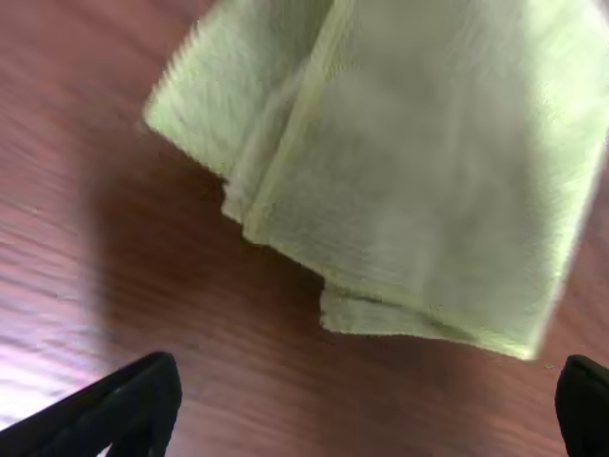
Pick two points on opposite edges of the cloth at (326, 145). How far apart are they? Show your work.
True span: about 15.4 cm
Edge pixels: (146, 119), (593, 184)
Span in the image = sqrt((593 - 146)^2 + (184 - 119)^2) = 452 px
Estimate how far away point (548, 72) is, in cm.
14.5
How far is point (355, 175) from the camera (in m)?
0.12
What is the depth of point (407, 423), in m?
0.17
